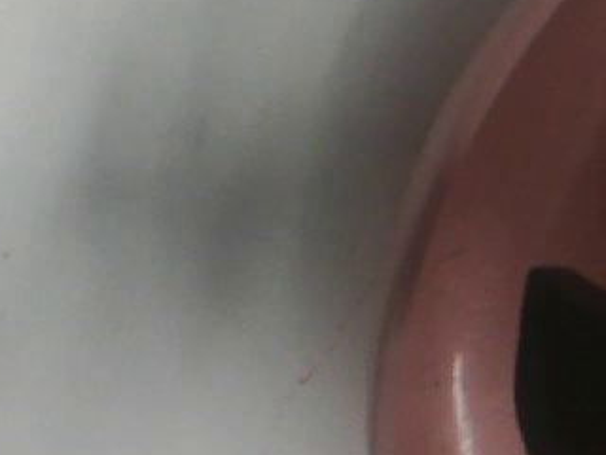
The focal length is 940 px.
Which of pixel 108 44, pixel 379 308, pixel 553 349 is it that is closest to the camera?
pixel 553 349

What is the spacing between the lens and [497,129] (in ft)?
0.516

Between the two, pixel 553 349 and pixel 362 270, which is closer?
pixel 553 349

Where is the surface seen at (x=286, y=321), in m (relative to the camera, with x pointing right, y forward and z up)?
(-0.003, 0.173, -0.016)

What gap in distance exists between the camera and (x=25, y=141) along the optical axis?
0.513 feet

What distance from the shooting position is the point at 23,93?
6.05 inches

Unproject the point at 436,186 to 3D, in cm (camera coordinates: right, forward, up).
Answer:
(2.2, 16.1, 0.7)

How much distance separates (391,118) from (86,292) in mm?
61

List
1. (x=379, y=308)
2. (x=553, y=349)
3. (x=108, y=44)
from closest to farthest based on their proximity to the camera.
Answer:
(x=553, y=349) < (x=108, y=44) < (x=379, y=308)

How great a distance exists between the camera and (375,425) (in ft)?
0.574

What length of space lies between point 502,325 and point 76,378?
0.075m

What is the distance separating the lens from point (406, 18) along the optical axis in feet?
0.516

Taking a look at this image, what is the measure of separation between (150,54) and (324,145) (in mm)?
34

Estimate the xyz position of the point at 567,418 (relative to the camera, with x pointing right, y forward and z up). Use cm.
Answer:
(2.8, 10.9, -2.0)

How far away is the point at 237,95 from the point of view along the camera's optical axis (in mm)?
158

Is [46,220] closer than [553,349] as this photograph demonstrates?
No

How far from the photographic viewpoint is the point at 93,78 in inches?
6.07

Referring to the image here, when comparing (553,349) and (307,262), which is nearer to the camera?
(553,349)

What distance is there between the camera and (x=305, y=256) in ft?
0.555

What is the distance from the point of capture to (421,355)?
167mm

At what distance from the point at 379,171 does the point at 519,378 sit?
0.053m

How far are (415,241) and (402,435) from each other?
0.109 feet
